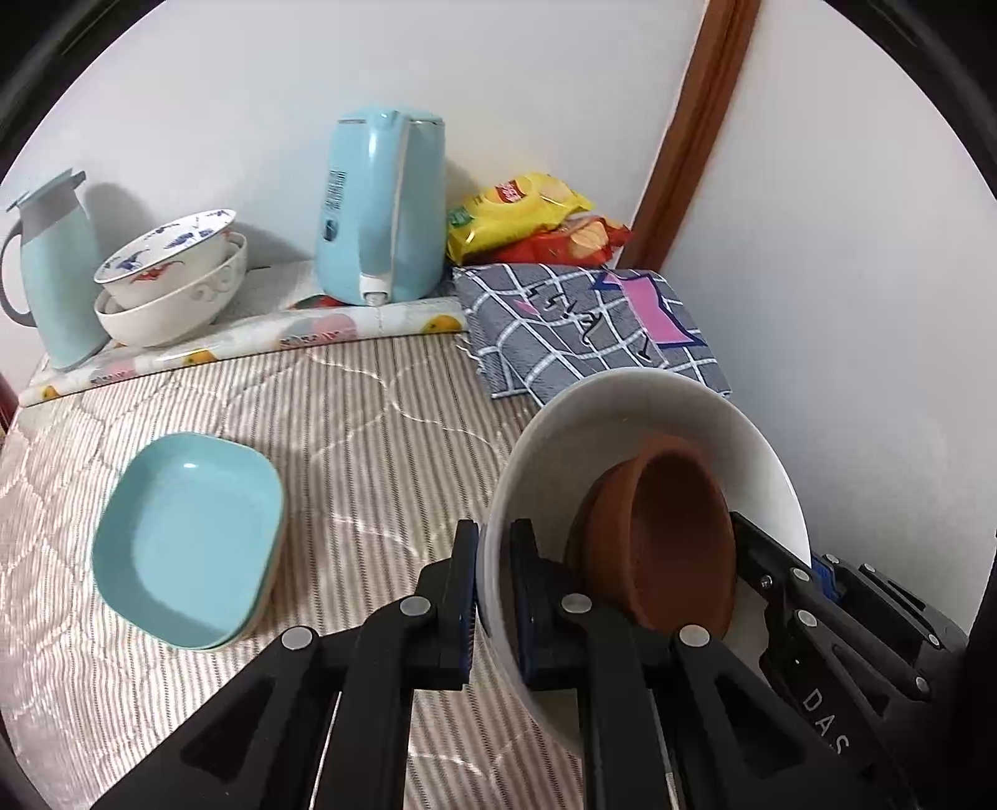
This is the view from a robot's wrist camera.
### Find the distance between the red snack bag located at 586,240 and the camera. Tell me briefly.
Roughly 36.6 centimetres.

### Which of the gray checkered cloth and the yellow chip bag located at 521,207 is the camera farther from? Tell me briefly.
The yellow chip bag is the more distant one.

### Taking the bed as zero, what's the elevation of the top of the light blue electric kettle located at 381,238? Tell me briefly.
Its top is 20.5 centimetres up.

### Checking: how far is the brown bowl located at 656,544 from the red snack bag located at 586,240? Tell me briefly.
Best guess: 34.8 centimetres.

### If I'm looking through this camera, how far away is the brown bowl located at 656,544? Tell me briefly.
It's roughly 12.4 centimetres from the lens.

